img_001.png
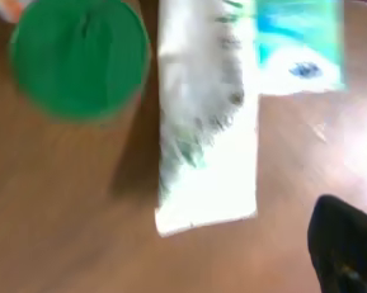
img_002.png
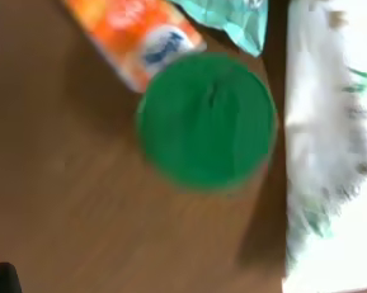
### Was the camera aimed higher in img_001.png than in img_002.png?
no

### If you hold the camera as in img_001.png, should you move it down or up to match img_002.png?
up

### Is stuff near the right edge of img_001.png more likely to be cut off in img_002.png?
yes

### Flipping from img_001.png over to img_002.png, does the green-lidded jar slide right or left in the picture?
right

